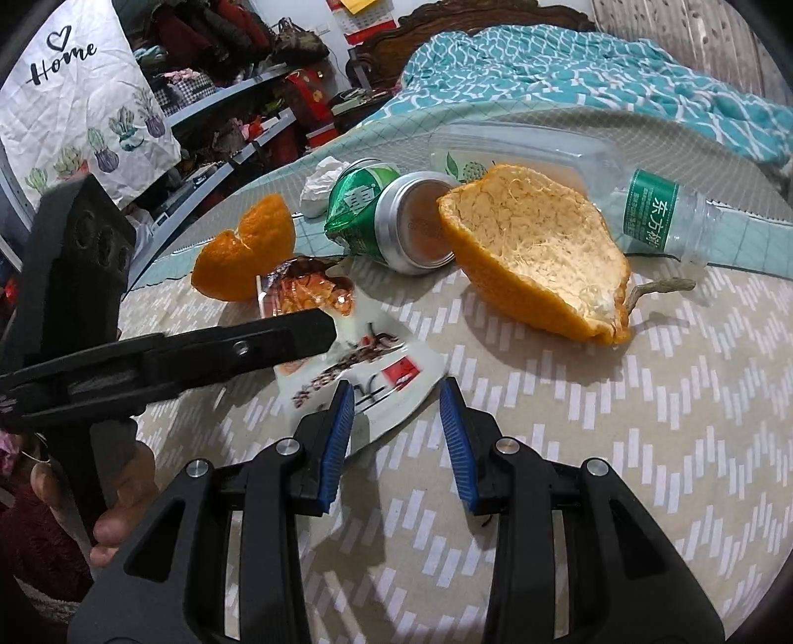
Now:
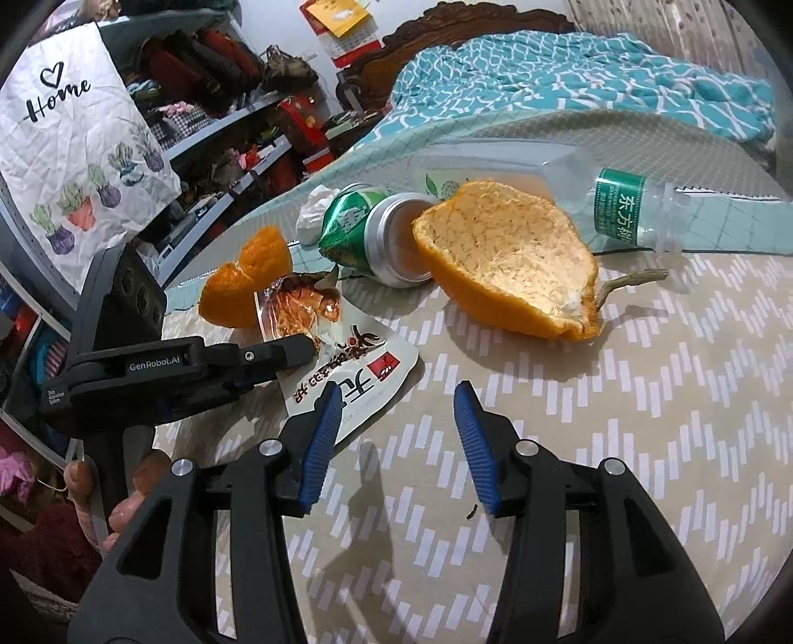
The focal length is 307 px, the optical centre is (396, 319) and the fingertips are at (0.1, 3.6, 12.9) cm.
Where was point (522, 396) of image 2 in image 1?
[544, 398]
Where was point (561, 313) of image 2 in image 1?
[593, 314]
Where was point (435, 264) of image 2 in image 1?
[463, 246]
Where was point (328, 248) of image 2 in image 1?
[335, 231]
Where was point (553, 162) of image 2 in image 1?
[585, 156]
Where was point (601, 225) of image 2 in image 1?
[630, 226]
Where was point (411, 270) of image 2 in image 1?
[425, 254]
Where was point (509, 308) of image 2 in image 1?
[541, 303]
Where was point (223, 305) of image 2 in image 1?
[219, 276]
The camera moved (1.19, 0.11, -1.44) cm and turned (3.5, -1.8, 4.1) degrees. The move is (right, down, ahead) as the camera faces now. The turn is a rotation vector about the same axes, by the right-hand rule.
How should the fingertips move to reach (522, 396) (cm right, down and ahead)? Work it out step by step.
In image 1: (544, 398)
Lens distortion: too large to triangulate
Estimated depth ≈ 12.4 cm
Right of the camera ≈ 5.5 cm
Down from the camera ≈ 3.4 cm
Offset = (right, down, depth) - fingertips = (5.5, 3.4, 12.4) - (0.1, 3.6, 12.9) = (5.4, -0.2, -0.5) cm
Would the fingertips close on that exact spot? no
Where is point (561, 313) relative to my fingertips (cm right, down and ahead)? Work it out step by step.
In image 1: (593, 314)
Lens distortion: too large to triangulate
Estimated depth ≈ 11.2 cm
Right of the camera ≈ 6.7 cm
Down from the camera ≈ -0.2 cm
Offset = (right, down, depth) - fingertips = (6.7, -0.2, 11.2) - (0.1, 3.6, 12.9) = (6.6, -3.8, -1.7) cm
Would the fingertips close on that exact spot? no
